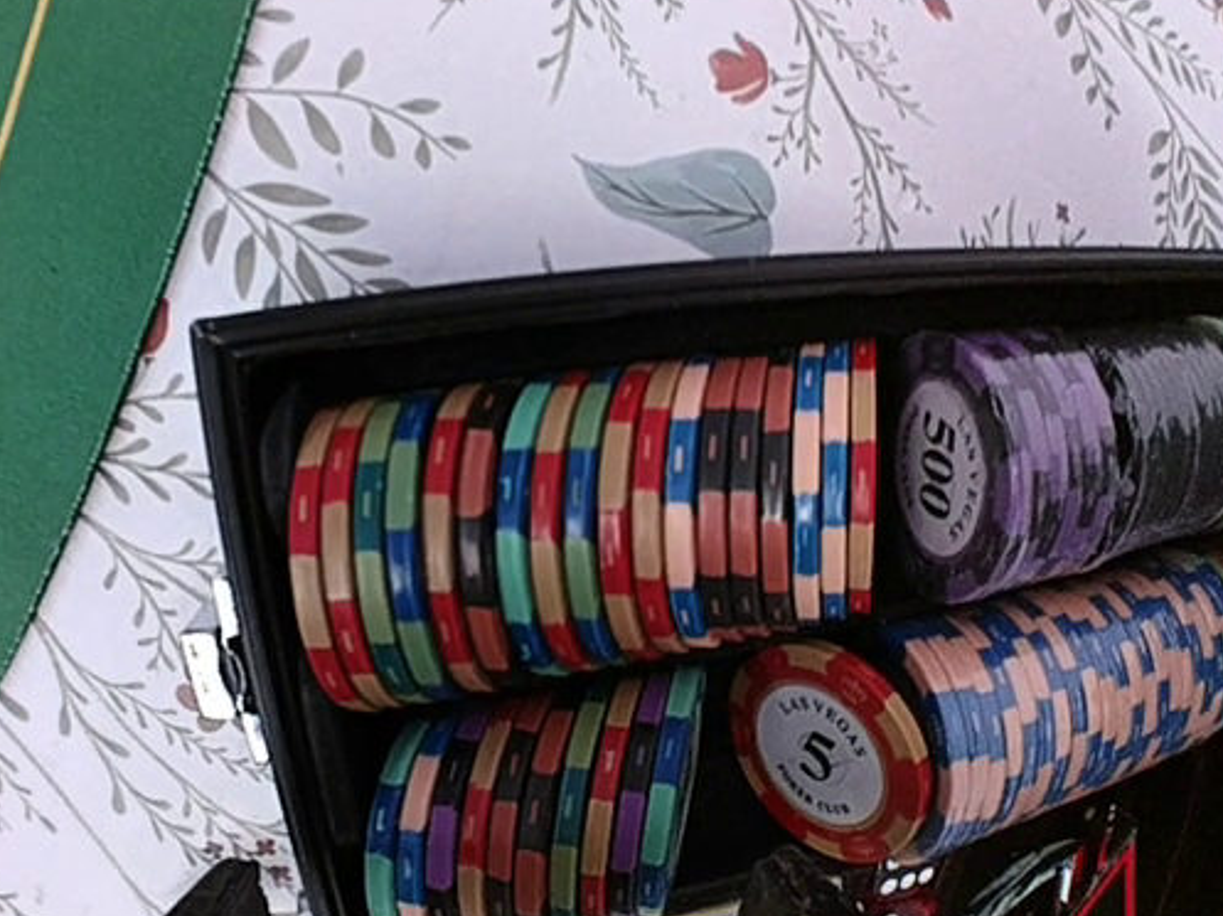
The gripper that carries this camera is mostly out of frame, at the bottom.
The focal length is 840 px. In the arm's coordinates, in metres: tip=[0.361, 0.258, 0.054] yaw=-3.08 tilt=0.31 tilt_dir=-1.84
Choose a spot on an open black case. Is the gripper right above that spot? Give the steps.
Open black case: pixel (235, 525)
Spot straight below the gripper: (503, 880)
Error right in the image ≈ -0.030 m
Error up in the image ≈ 0.047 m
Image right, in the arm's axes = (cos(yaw), sin(yaw)) = (cos(-3.08), sin(-3.08)) = (-0.998, -0.062)
Image up, in the arm's axes = (-sin(yaw), cos(yaw)) = (0.062, -0.998)
Move = error right × image right + error up × image up = -0.030 × (-0.998, -0.062) + 0.047 × (0.062, -0.998) = (0.033, -0.045) m
New position = tip + move = (0.361, 0.258) + (0.033, -0.045) = (0.394, 0.213) m
Distance to move = √(0.033² + (-0.045)²) = 0.056 m
Lined up (within 0.02 m)? 0.056 ≥ 0.02, so no
